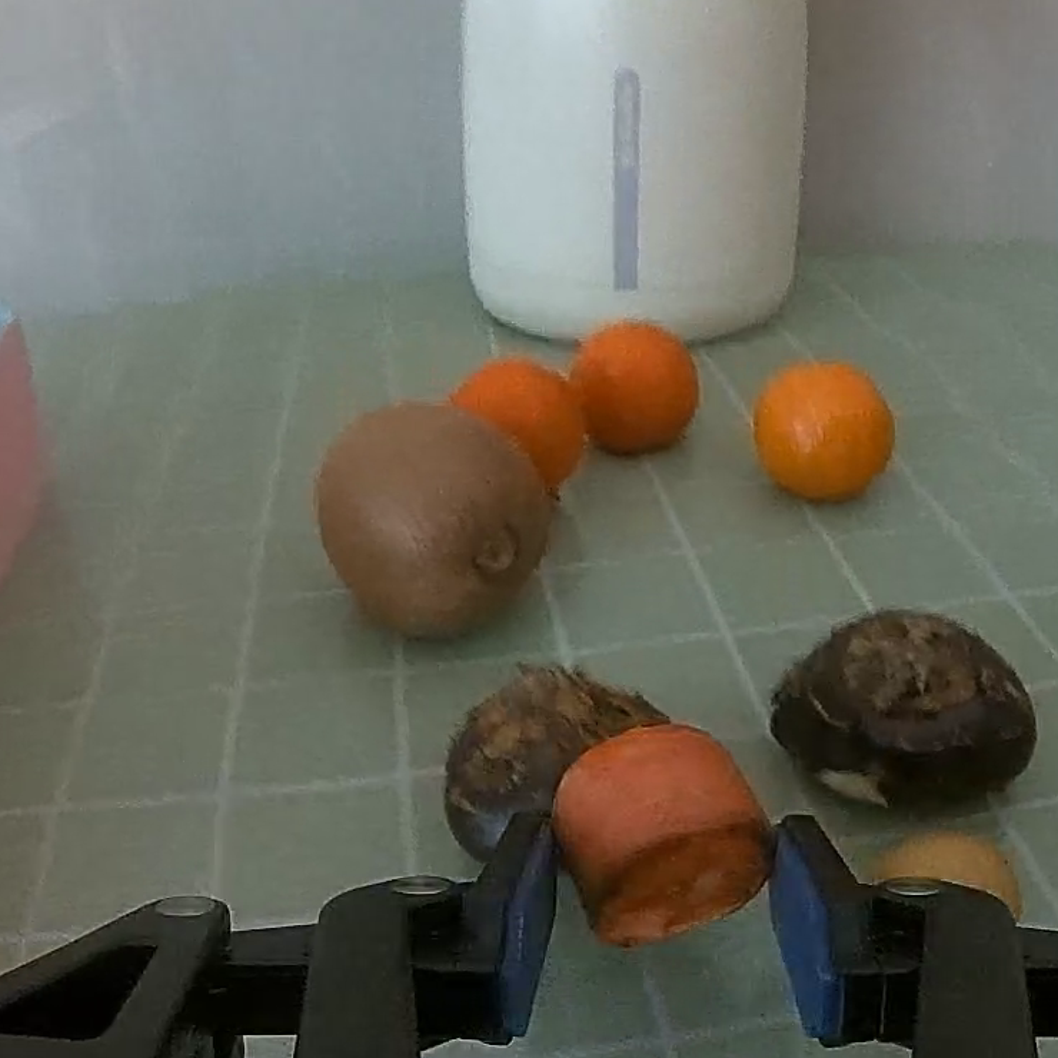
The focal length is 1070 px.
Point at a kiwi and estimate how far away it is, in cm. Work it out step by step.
Pixel: (432, 508)
Edge pixels: (339, 575), (523, 452)
Size in pixels = √((523 − 339)² + (575 − 452)²) = 221 px
True size ≈ 4.9 cm
Distance from the camera = focal length × true size ÷ size in pixels = 1070 × 4.9 ÷ 221 = 23.7 cm
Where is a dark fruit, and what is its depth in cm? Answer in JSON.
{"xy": [900, 708], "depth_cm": 18.7}
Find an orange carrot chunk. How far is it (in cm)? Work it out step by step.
Pixel: (662, 831)
Edge pixels: (623, 734), (699, 924)
Size in pixels = √((699 − 623)² + (924 − 734)²) = 205 px
True size ≈ 2.8 cm
Distance from the camera = focal length × true size ÷ size in pixels = 1070 × 2.8 ÷ 205 = 14.6 cm
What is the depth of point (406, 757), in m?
0.212
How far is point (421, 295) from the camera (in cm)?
44.3
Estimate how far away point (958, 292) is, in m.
0.452
